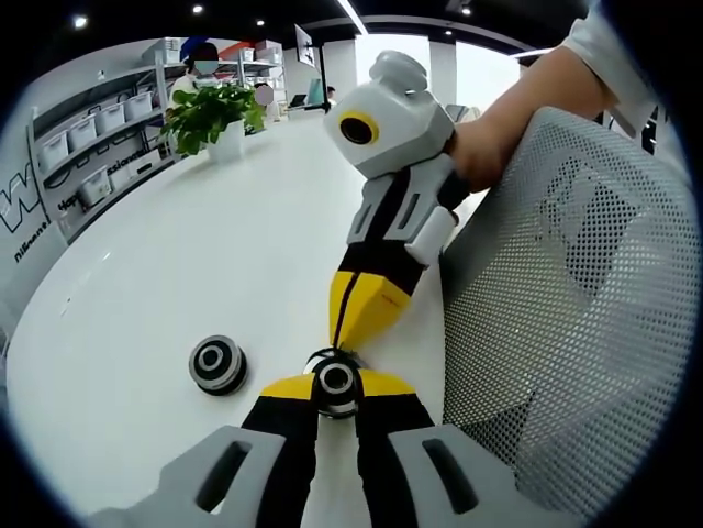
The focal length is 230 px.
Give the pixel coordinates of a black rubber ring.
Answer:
(335, 380)

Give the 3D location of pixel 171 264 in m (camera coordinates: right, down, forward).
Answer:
(-0.225, -0.004, 0.239)

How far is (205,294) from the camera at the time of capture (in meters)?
0.199

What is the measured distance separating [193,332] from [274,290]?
0.084 m

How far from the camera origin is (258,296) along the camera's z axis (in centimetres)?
19.5

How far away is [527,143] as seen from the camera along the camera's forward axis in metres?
0.129

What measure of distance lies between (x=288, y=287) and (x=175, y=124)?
2.334 ft

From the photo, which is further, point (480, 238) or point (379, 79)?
point (480, 238)

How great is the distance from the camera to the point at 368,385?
9.5 cm

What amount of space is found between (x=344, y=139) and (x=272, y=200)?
0.230m

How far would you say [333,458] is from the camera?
0.099 meters

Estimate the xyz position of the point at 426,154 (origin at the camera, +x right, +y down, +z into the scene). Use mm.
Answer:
(50, -70, 126)

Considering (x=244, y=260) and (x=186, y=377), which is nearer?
(x=186, y=377)

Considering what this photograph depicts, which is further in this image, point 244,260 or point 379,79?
point 244,260

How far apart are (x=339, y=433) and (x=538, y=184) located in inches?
8.85

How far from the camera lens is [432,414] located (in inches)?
4.55

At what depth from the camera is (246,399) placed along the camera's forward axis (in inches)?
4.96

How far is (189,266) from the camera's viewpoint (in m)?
0.233
